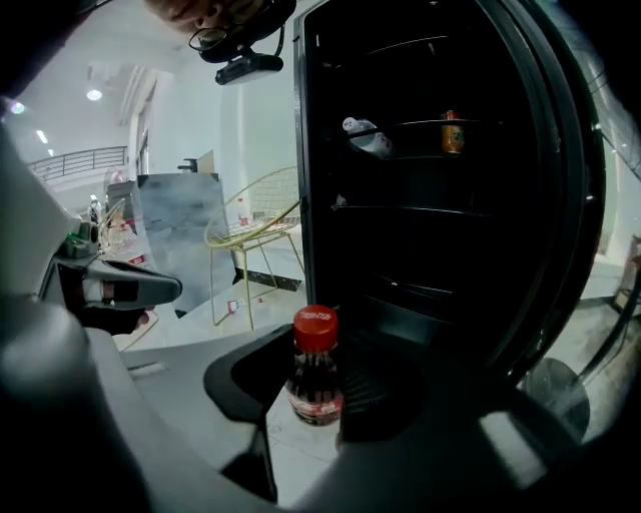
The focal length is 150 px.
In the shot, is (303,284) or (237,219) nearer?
(303,284)

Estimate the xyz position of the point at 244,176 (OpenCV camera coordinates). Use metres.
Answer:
(-0.555, -0.607, 1.038)

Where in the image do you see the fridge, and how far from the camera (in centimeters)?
(422, 200), 36.9 centimeters

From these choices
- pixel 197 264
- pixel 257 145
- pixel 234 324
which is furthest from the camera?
pixel 257 145

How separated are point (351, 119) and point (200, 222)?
3.169 ft

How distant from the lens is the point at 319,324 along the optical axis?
0.294 feet

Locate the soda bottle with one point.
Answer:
[315,375]

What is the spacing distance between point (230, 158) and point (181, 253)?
2.377 ft

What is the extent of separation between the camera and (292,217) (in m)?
1.052

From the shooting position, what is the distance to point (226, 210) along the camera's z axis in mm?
954

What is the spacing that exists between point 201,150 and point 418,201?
1468 millimetres

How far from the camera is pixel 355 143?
1.005ft

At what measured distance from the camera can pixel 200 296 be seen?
2.660 feet

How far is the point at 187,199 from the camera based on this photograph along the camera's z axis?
2.294 ft

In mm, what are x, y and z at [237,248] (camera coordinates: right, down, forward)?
(-260, -19, 468)

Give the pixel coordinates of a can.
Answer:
(453, 130)

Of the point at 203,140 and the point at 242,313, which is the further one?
the point at 203,140

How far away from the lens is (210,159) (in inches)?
33.60

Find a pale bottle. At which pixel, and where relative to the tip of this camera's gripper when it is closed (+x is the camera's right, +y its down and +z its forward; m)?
(368, 139), offset (0.125, -0.314, 0.178)

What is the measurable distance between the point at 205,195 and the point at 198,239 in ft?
0.934

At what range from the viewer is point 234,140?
0.876 m
